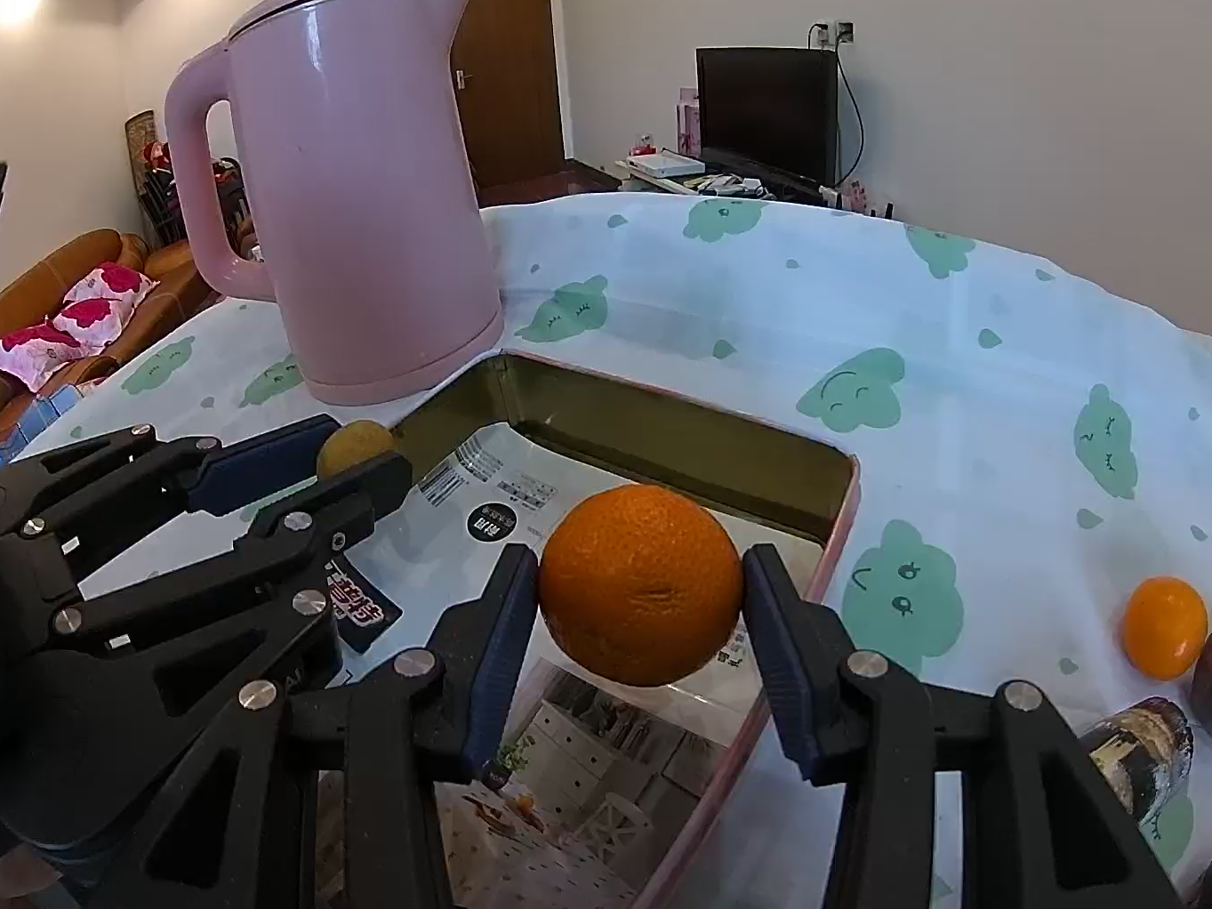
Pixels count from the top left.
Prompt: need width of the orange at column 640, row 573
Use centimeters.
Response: 4.2 cm

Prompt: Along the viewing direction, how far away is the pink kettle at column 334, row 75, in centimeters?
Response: 18.5 cm

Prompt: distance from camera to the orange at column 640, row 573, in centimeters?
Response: 10.2 cm

